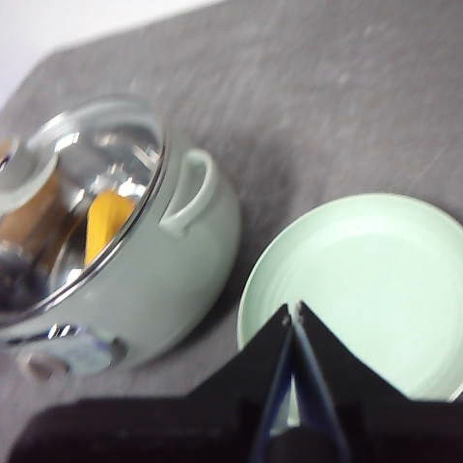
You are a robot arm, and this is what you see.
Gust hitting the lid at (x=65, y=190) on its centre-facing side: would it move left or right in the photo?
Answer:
Left.
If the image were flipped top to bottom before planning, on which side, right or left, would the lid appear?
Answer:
Left.
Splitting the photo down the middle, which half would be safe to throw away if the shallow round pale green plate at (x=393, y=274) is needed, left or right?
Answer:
Left.
